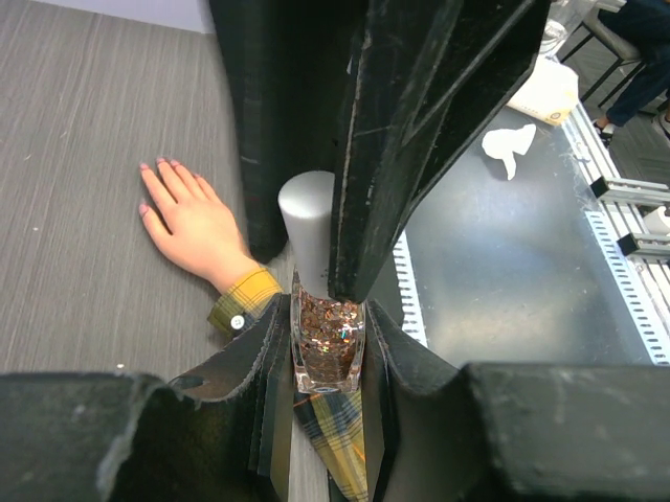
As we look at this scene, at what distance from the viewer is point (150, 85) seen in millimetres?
550

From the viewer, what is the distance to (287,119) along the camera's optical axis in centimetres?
8.4

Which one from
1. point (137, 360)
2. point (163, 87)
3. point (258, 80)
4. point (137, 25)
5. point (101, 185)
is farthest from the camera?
point (137, 25)

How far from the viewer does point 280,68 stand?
2.99 inches

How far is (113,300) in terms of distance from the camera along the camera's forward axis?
0.402m

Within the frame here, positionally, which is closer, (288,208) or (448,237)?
(288,208)

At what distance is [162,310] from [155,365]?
0.055 meters

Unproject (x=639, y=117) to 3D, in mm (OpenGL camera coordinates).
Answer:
(1835, 821, -2460)

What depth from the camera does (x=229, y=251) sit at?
0.421 m

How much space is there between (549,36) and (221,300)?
30.84 inches

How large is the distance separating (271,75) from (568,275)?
624 millimetres

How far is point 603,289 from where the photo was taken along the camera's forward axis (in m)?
0.595

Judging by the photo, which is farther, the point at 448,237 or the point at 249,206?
the point at 448,237

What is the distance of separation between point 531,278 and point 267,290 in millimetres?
375

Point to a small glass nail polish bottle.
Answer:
(328,337)

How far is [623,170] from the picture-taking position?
84.40 inches

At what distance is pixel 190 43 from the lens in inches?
24.10

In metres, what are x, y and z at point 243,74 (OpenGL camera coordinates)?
(-0.017, 0.033, -0.074)
